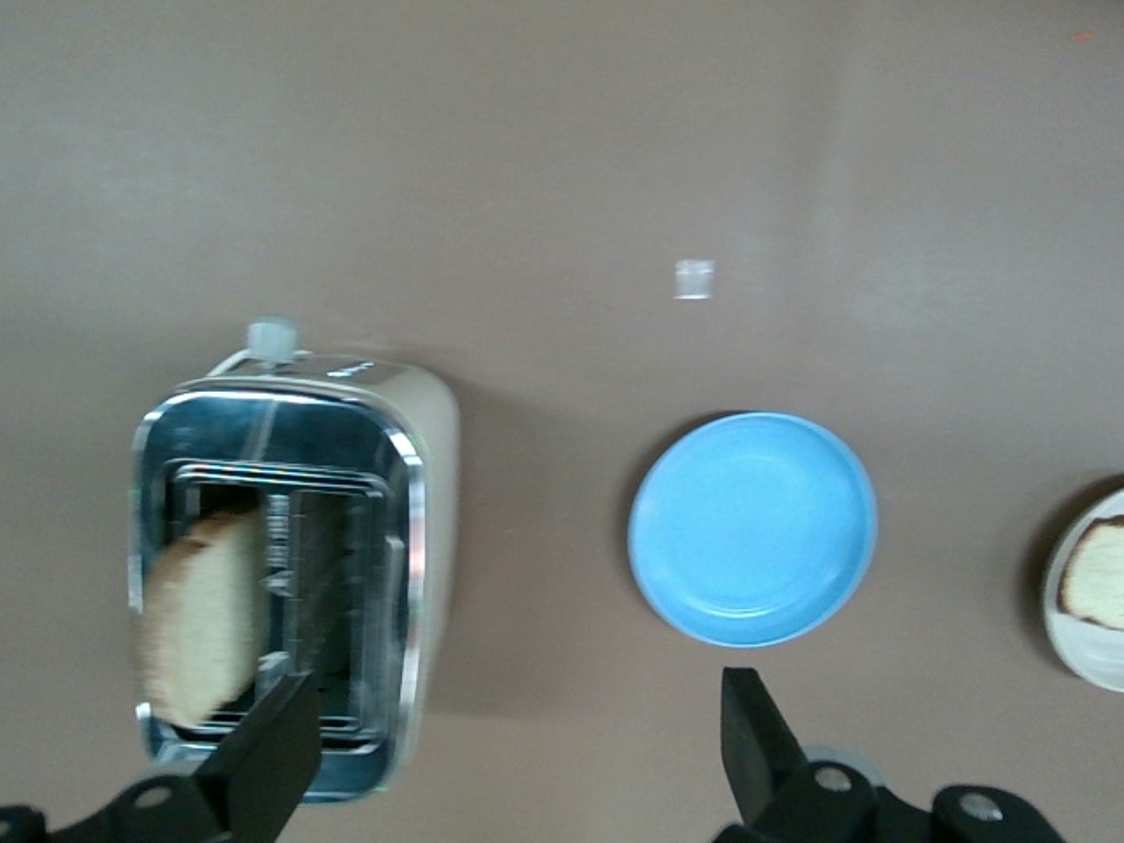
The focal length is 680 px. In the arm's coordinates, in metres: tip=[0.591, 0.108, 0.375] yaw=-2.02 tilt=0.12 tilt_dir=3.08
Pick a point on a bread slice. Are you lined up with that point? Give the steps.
Bread slice: at (197, 615)
Going straight down, the gripper lands at: (532, 412)
Gap right in the picture ≈ -0.167 m
Gap up in the picture ≈ -0.061 m
Picture right, in the arm's axes = (cos(yaw), sin(yaw)) = (cos(-2.02), sin(-2.02)) = (-0.434, -0.901)
Picture up, in the arm's axes = (-sin(yaw), cos(yaw)) = (0.901, -0.434)
Move = gap right × picture right + gap up × picture up = -0.167 × (-0.434, -0.901) + (-0.061) × (0.901, -0.434) = (0.018, 0.177) m
New position = tip + move = (0.591, 0.108) + (0.018, 0.177) = (0.609, 0.285) m
Distance to move = √(0.018² + 0.177²) = 0.178 m
Lined up (within 0.02 m)? 0.178 ≥ 0.02, so no
